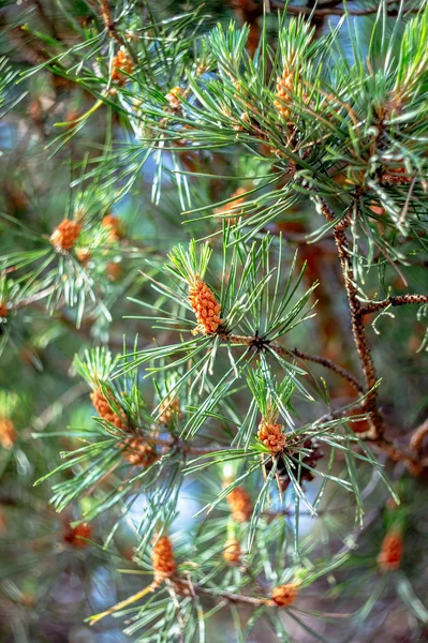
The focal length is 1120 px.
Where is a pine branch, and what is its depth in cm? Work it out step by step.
Location: (355, 316)
Opposite edges: (323, 198), (379, 436)
Apparent size = √((379 − 323)² + (436 − 198)²) = 244 px
True size ≈ 12.1 cm
Depth = focal length × true size / apparent size = 1120 × 12.1 / 244 = 55.5 cm
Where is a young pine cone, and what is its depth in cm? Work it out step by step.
Location: (204, 308)
Opposite edges: (196, 279), (211, 333)
Apparent size = √((211 − 196)² + (333 − 279)²) = 56 px
True size ≈ 2.7 cm
Depth = focal length × true size / apparent size = 1120 × 2.7 / 56 = 54.0 cm
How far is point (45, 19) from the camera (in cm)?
71.5
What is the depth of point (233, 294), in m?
0.54
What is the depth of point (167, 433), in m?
0.64
